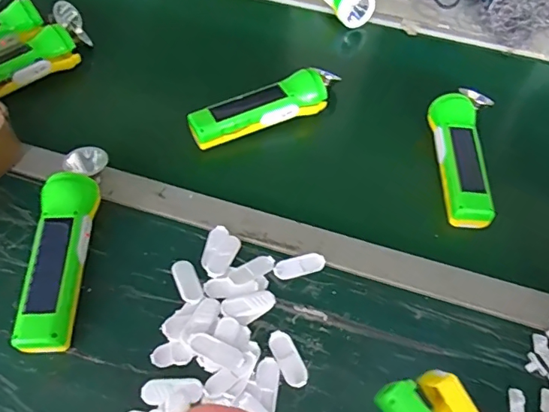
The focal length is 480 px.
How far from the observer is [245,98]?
0.577 m

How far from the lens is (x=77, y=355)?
41.8 cm

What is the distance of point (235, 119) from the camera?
1.864 ft

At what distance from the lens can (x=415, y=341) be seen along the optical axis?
0.439 m

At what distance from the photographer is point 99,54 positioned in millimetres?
696

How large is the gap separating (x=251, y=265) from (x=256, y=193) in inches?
7.59

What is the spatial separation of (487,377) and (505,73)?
73.0 centimetres

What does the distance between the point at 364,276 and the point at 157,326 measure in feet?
0.661

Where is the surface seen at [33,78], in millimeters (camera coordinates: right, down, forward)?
(-308, -163, 615)

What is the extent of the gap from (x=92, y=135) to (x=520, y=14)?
2.156 feet

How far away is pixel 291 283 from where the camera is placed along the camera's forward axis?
465 mm

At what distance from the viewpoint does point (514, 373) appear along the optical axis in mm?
420

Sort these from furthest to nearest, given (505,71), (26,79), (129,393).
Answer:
1. (505,71)
2. (26,79)
3. (129,393)

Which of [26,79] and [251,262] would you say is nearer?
[251,262]

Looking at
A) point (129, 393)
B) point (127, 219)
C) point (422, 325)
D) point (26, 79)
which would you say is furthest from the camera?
point (26, 79)

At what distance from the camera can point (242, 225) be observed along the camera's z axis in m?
0.501

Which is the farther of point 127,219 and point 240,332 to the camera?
point 127,219

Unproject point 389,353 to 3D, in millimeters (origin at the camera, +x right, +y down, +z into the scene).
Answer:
(103, 132, 431)

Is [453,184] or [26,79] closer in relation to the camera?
[453,184]

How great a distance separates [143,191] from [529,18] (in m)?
0.621

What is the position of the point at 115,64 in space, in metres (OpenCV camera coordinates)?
(-0.233, -0.207, 0.705)

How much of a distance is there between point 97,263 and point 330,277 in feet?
0.751

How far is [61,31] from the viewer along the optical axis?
0.631 metres
